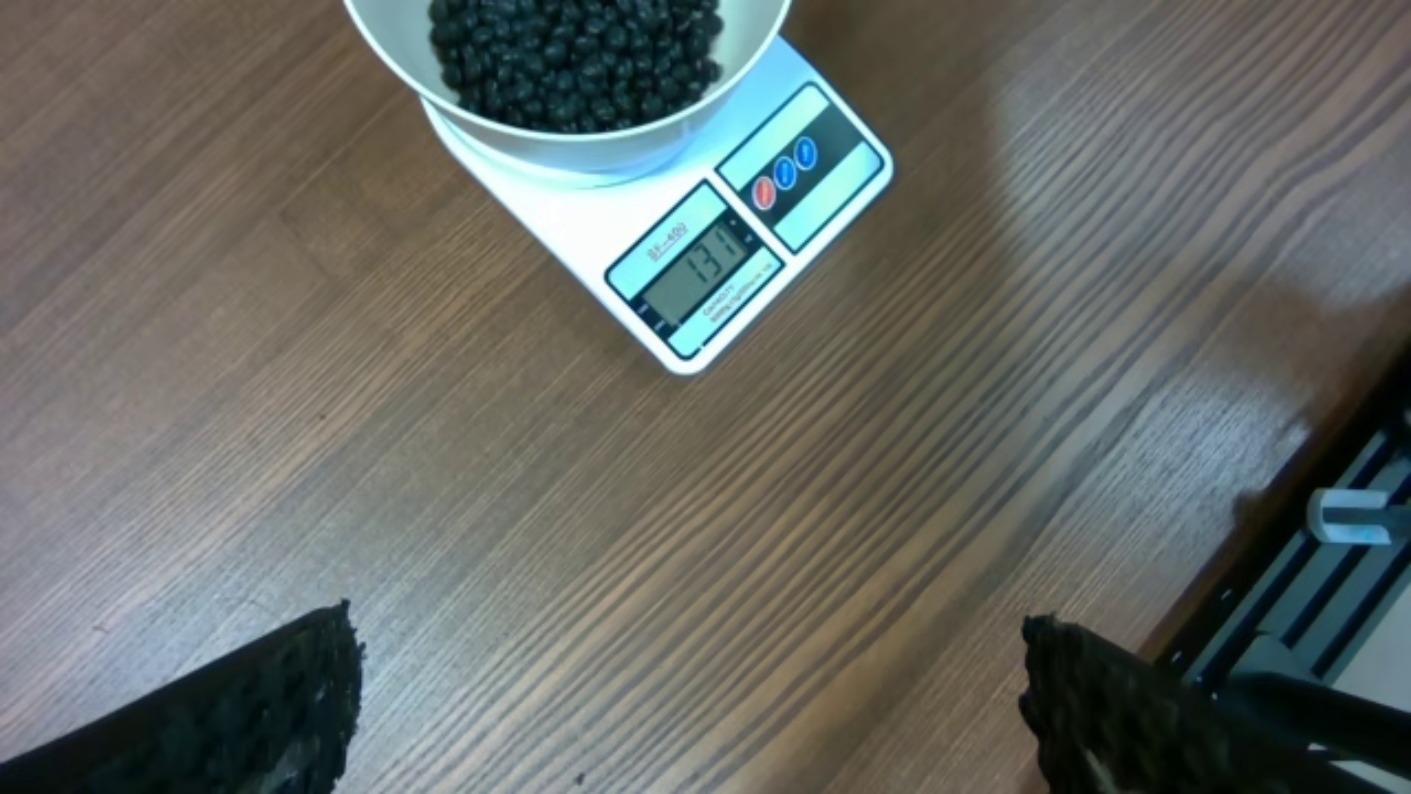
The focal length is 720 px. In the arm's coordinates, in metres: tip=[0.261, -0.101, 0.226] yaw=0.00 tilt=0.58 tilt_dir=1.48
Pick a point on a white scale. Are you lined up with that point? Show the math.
White scale: at (688, 241)
Going straight down, the gripper lands at: (673, 533)
Gap right in the image ~ 0.004 m
Gap up in the image ~ 0.133 m
Image right, in the arm's axes = (cos(yaw), sin(yaw)) = (cos(0.00), sin(0.00)) = (1.000, 0.000)
Image up, in the arm's axes = (-sin(yaw), cos(yaw)) = (0.000, 1.000)
Move = gap right * image right + gap up * image up = 0.004 * (1.000, 0.000) + 0.133 * (0.000, 1.000) = (0.004, 0.133) m
Target = tip + move = (0.261, -0.101) + (0.004, 0.133) = (0.265, 0.032) m
Length of the move = sqrt(0.004**2 + 0.133**2) = 0.133 m
Lined up (within 0.02 m)? 0.133 >= 0.02, so no
